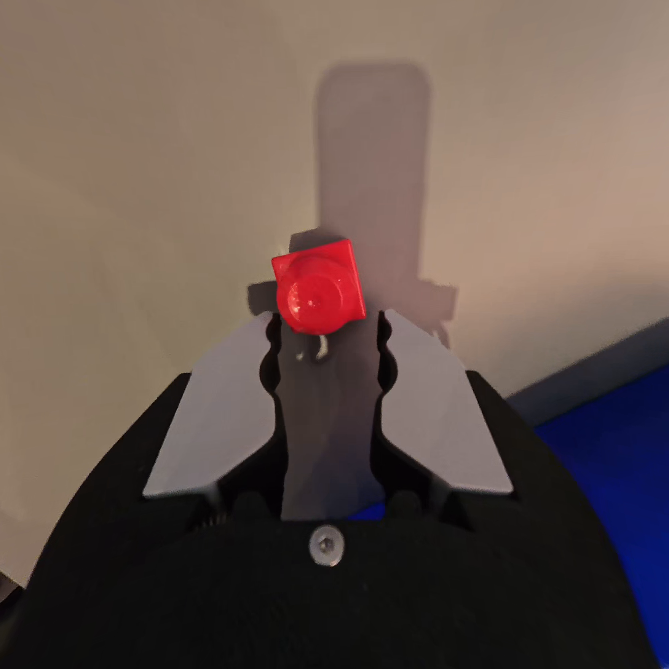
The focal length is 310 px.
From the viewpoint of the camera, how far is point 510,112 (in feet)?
0.424

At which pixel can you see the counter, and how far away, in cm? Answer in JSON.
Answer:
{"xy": [124, 164], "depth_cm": 14.0}

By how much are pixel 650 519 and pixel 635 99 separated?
163 mm

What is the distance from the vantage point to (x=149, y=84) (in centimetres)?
13.0

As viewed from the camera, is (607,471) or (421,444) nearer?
(421,444)

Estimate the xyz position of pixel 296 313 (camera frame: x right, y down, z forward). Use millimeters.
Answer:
(-13, -7, 104)

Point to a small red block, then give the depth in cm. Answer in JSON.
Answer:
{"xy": [318, 286], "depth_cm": 10.1}

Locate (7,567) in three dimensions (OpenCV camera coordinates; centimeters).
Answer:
(-25.0, 17.7, 23.2)

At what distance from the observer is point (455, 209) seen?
0.467ft

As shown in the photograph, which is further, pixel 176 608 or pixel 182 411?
pixel 182 411

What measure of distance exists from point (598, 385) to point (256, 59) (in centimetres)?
22.9

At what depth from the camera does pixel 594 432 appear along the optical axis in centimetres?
15.2

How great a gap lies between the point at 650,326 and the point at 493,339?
0.251 feet

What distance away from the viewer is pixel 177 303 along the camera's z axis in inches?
6.36

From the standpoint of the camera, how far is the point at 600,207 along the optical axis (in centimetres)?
14.0

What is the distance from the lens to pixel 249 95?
0.427 ft

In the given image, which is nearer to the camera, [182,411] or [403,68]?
[182,411]

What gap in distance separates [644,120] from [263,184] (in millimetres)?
164

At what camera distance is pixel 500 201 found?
0.461ft
